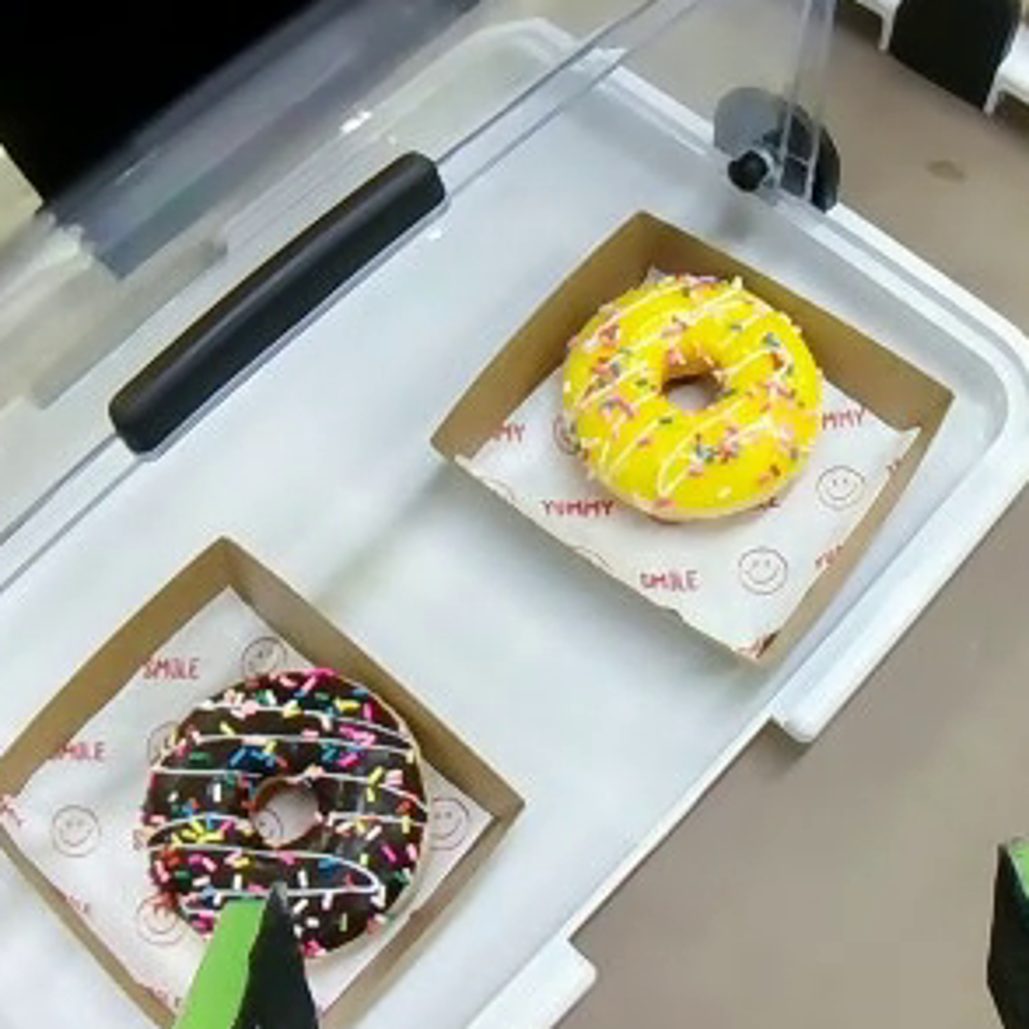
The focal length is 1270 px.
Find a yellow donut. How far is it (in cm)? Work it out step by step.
Position in the image: (684, 467)
Endpoints: (565, 399), (820, 399)
Size in the image = 820 - 565 = 255 px
Physical size ~ 9.1 cm
Depth = focal length * physical size / size in the image = 1270 * 9.1 / 255 = 45.3 cm
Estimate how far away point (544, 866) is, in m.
0.401
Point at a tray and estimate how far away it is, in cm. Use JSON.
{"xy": [404, 554], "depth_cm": 45.0}
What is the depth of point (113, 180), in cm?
30.8
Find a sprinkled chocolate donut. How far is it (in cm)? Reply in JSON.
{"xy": [320, 736], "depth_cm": 38.3}
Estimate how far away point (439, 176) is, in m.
0.292
